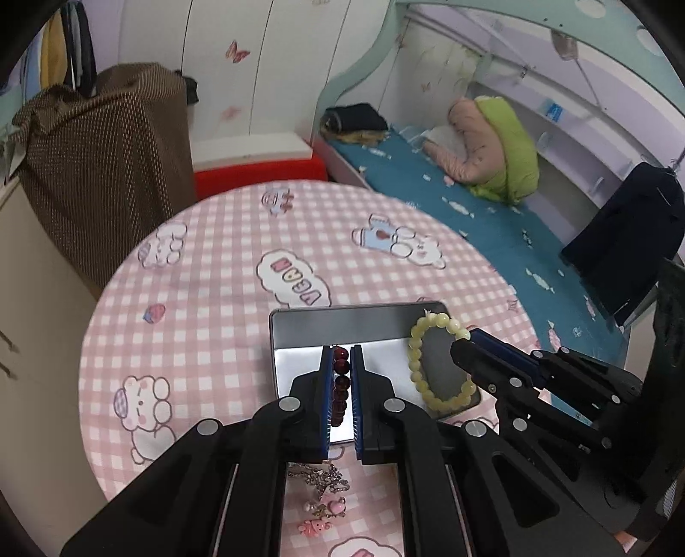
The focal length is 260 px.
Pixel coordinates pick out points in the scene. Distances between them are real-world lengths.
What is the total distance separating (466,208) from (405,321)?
1098 millimetres

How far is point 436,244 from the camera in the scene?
15.14 inches

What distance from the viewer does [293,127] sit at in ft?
4.39

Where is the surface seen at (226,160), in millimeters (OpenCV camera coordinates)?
(-547, -592, 1043)

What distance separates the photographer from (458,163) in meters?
1.25

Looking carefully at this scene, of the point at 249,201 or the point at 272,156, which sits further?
the point at 272,156

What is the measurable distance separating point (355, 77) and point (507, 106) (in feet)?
2.99

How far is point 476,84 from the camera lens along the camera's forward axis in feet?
4.49

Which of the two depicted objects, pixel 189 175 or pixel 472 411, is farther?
pixel 189 175

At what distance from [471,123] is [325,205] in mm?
1315

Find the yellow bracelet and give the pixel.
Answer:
[436, 360]

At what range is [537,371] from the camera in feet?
0.37

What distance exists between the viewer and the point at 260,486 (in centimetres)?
4.5

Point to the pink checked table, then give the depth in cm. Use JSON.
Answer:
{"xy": [205, 300], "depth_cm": 24.4}

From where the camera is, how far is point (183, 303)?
0.23 meters

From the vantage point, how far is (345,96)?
1274 mm

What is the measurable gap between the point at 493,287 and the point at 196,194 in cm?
119.4

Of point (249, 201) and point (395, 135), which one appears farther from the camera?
point (395, 135)

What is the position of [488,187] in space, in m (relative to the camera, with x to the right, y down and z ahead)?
(0.795, -0.550, 1.231)
